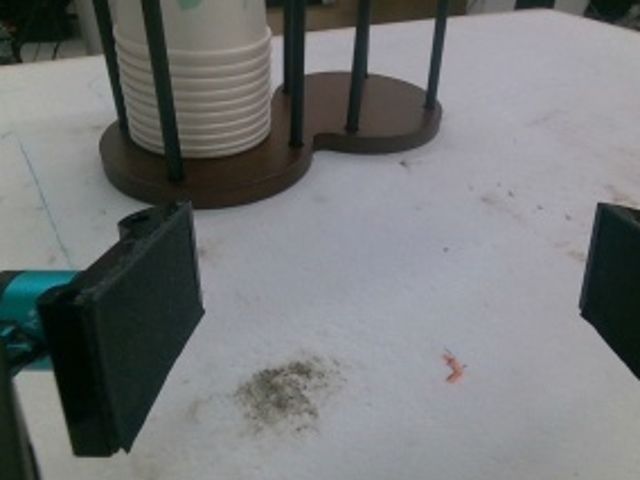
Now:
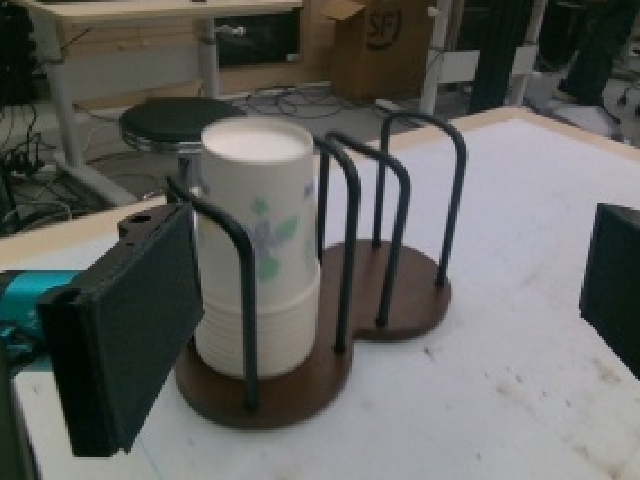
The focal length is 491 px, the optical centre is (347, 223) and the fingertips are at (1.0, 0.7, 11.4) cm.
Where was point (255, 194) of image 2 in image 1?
out of view
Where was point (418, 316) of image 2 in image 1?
[398, 127]
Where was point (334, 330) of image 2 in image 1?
[293, 131]
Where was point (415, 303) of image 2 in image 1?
[396, 117]
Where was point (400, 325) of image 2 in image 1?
[374, 133]
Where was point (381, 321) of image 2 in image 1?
[351, 127]
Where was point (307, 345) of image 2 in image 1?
[254, 135]
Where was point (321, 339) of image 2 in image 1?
[273, 135]
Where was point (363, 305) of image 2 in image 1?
[329, 112]
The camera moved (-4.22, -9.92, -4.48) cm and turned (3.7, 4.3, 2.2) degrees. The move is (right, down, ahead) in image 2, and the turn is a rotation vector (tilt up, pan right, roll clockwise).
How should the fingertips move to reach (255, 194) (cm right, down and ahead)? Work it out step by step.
Same point in image 1: out of view, so can't triangulate
Depth by eye ≈ 22.1 cm
Right of the camera = (x − centre x) × depth / focal length = (255 − 347) × 22.1 / 491 = -4.1 cm
Down from the camera = (y − centre y) × depth / focal length = (194 − 223) × 22.1 / 491 = -1.3 cm
Offset = (right, down, depth) − fingertips = (-4.1, -1.3, 22.1) − (1.0, 0.7, 11.4) = (-5.1, -2.0, 10.7) cm
Between the fingers? no
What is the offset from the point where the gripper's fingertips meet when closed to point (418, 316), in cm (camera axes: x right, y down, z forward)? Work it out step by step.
Same point in image 1: (398, 127)
Lens distortion: small
Corrected for the turn = (398, 127) rotated by (-3.7, -4.3, -2.2) degrees = (358, 159)
Shift in y = 159 − 316 = -157 px
Pixels from centre = 159 − 223 = -64 px
Depth = (focal length × move down − pixels from centre × move ahead) / shift = (491 × (-9.92) − (-64) × (-4.48)) / (-157) = (-4870.72 − 286.72) / (-157) = -5157.44 / (-157) = 32.8 cm
Right of the camera = (x − centre x) × depth / focal length = (418 − 347) × 32.8 / 491 = 4.7 cm
Down from the camera = (y − centre y) × depth / focal length = (316 − 223) × 32.8 / 491 = 6.2 cm
Offset = (right, down, depth) − fingertips = (4.7, 6.2, 32.8) − (1.0, 0.7, 11.4) = (3.7, 5.5, 21.4) cm
Between the fingers? no
